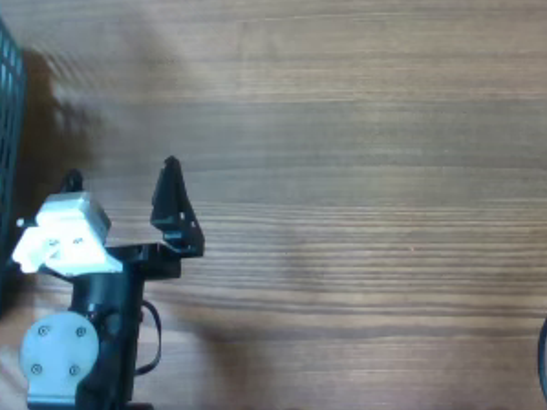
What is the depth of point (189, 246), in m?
0.716
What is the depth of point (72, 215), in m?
0.760
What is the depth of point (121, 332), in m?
0.673
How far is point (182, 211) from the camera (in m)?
0.736
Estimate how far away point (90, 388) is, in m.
0.608
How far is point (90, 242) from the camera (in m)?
0.691
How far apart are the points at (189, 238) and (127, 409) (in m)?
0.154
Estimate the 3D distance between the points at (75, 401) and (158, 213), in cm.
16.7
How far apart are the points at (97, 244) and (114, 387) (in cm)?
11.8
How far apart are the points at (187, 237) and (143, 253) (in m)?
0.043
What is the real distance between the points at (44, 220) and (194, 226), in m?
0.126
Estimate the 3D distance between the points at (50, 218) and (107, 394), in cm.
16.8
